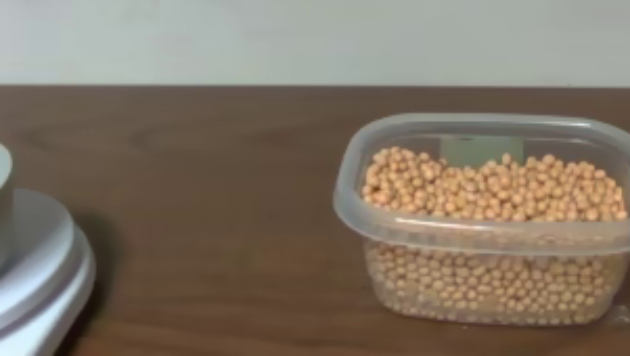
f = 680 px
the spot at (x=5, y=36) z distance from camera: 0.644 meters
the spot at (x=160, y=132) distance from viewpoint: 0.561 meters
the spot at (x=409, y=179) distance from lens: 0.359 meters
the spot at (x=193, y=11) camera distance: 0.610 meters
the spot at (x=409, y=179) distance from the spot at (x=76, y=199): 0.246 meters
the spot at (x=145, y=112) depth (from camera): 0.600 meters
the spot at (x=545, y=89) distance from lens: 0.595 meters
